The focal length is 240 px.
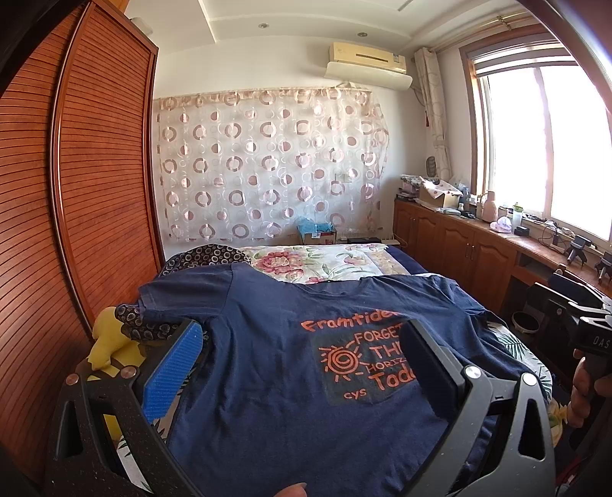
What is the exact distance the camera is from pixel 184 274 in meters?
0.41

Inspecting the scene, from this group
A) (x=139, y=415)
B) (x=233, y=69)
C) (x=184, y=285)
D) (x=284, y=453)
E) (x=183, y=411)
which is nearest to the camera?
(x=139, y=415)

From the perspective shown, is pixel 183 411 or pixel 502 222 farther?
pixel 502 222

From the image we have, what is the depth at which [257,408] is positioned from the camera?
0.24m

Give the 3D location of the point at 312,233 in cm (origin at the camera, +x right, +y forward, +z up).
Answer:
(10.1, 198.6, 21.3)

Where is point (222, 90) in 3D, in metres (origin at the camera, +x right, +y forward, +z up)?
(-0.695, 1.627, 1.490)

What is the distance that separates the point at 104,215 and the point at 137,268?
35.0 centimetres

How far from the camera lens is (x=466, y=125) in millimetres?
1413

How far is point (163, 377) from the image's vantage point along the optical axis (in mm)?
70

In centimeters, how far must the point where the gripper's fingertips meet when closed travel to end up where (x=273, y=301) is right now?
31.9

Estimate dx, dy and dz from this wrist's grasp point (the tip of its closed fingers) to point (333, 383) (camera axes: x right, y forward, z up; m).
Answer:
(0.044, 0.148, -0.130)

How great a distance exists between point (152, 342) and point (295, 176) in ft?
6.27

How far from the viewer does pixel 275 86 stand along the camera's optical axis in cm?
168.3

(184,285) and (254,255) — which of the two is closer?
(184,285)

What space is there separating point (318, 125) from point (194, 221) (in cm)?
140.1

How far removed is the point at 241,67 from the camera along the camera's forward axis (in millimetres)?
1570

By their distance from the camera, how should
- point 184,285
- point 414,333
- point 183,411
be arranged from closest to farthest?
point 414,333 < point 183,411 < point 184,285

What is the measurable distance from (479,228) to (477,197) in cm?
49.3

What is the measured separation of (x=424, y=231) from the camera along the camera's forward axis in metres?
1.78

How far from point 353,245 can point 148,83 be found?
164.2cm

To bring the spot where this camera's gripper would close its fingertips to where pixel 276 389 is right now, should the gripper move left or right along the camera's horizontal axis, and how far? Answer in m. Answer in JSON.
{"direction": "left", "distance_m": 0.030}

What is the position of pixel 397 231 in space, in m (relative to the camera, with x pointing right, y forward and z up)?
(0.954, 2.184, 0.264)

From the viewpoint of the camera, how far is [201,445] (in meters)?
0.18

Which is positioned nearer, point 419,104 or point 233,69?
point 233,69

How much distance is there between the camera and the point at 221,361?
28.0 centimetres

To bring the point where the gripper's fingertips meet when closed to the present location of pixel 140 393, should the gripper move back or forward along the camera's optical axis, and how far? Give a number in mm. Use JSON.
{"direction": "back", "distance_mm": 74}

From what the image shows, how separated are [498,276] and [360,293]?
1189mm
